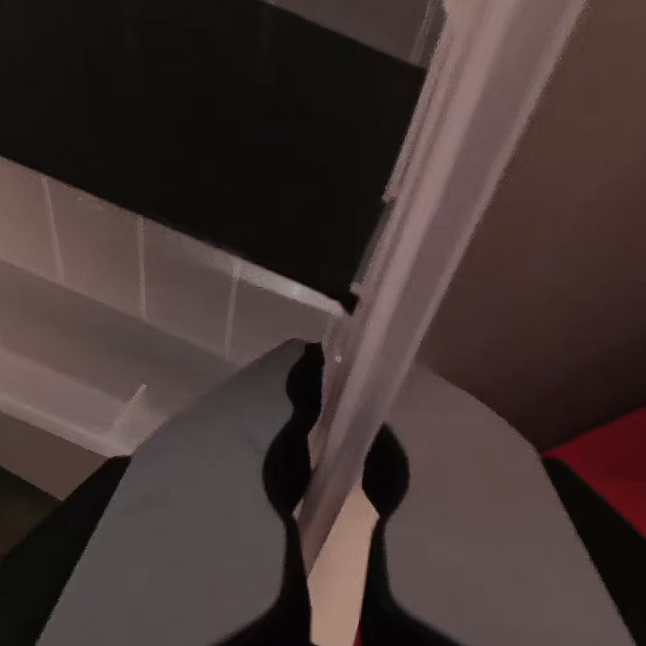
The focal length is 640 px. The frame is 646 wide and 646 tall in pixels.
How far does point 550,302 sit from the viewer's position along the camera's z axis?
0.579ft

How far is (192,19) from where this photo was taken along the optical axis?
0.144 metres

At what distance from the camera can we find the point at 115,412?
0.711 ft

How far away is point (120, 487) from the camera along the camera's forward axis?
0.292 ft

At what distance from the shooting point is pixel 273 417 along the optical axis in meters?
0.103

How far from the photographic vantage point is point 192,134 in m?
0.121

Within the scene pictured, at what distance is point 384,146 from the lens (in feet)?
0.423

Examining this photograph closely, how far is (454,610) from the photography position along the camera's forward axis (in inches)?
2.71
